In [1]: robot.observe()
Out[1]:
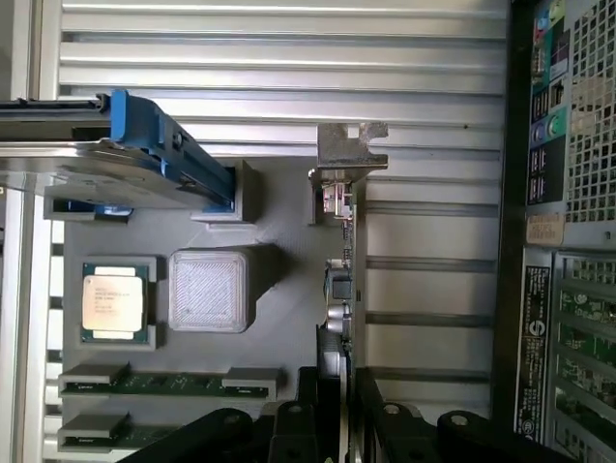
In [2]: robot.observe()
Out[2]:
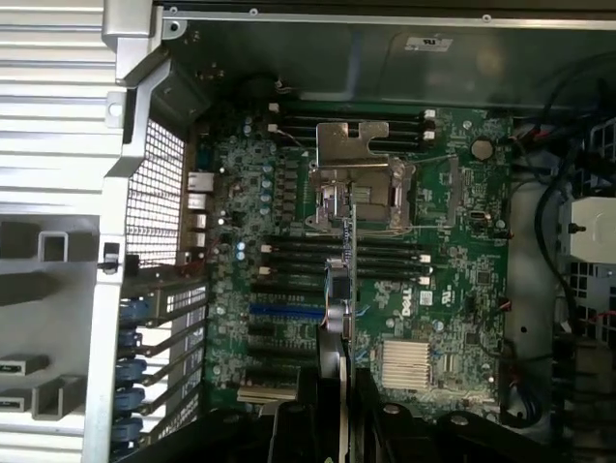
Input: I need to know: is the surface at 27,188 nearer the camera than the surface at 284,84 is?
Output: No
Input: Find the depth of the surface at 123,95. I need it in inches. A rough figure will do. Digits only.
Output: 10
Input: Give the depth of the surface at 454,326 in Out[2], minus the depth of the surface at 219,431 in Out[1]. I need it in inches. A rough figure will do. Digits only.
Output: 10
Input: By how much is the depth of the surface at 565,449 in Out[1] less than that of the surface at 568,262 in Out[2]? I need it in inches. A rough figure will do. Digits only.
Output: 5
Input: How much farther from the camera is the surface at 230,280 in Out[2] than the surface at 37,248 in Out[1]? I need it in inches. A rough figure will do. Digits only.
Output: 4
